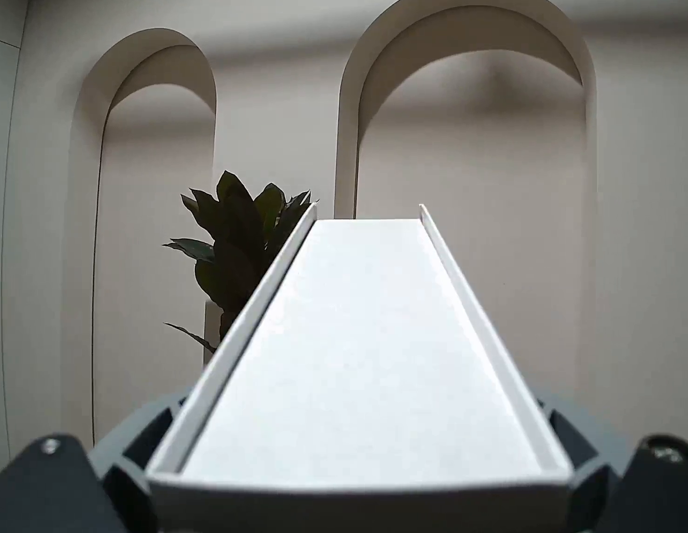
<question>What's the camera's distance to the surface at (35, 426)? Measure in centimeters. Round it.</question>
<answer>I'd estimate 202 centimeters.</answer>
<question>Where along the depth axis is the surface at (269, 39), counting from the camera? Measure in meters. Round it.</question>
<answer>Looks like 1.56 meters.</answer>
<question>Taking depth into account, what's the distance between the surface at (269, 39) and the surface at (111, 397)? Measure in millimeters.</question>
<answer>roughly 1730 millimeters</answer>
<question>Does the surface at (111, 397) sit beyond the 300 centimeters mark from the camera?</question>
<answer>no</answer>
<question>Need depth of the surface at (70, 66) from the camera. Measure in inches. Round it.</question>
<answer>75 inches.</answer>
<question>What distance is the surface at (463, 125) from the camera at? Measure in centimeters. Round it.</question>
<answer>Around 151 centimeters.</answer>
